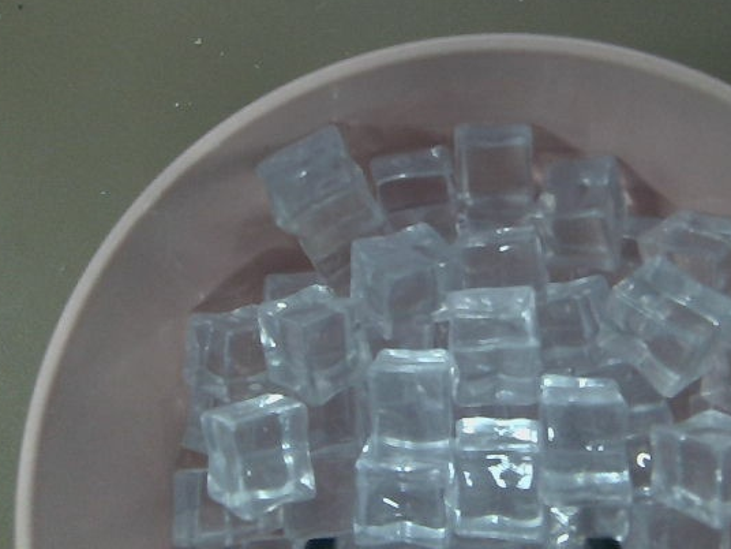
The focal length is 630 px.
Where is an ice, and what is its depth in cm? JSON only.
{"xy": [259, 473], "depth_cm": 16.1}
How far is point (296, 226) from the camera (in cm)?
16.0
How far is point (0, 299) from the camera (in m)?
0.24
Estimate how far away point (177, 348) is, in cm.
17.1
